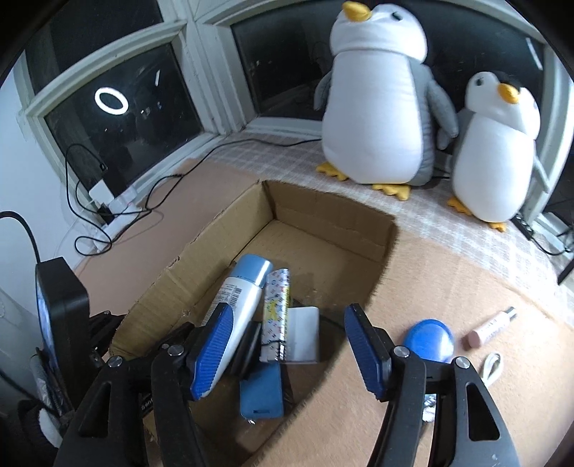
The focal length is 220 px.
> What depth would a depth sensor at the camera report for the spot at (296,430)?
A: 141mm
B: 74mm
A
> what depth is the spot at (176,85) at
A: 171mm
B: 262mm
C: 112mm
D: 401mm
D
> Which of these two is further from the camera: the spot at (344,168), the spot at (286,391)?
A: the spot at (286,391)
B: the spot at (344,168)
B
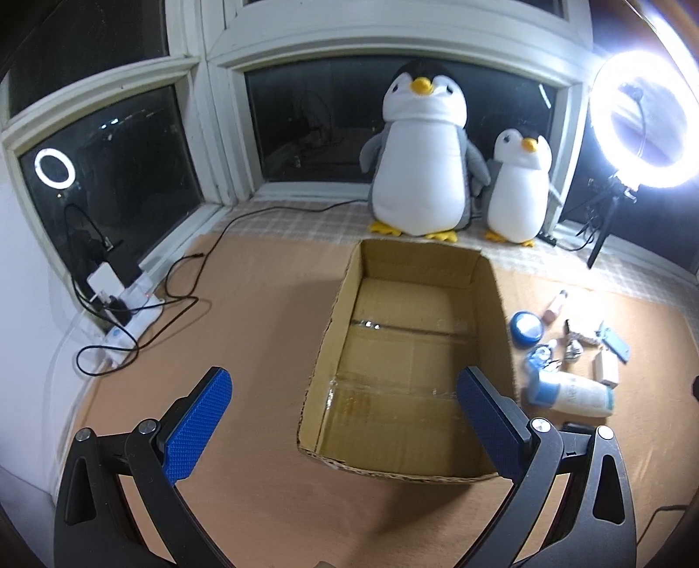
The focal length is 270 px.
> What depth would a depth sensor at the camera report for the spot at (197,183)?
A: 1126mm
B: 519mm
B
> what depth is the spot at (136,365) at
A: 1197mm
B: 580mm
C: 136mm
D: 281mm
D
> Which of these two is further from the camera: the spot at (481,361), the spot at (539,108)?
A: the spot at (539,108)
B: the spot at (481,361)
A
